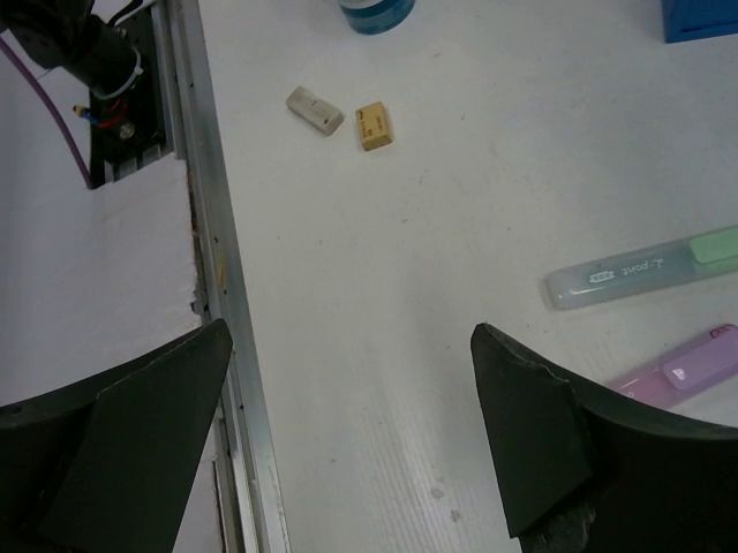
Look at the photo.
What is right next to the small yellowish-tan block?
A small off-white block lies next to it.
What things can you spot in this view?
Two small blocks, two pen-like objects, two blue items, a metal rail, cables and dark gripper fingers.
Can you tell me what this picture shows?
A gripper's two dark fingers reach over a white tabletop with a few small items on it, beside a metal rail along the edge.
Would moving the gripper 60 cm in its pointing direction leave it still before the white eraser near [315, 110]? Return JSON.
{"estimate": false}
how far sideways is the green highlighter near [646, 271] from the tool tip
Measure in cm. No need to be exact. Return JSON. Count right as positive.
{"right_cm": 16}
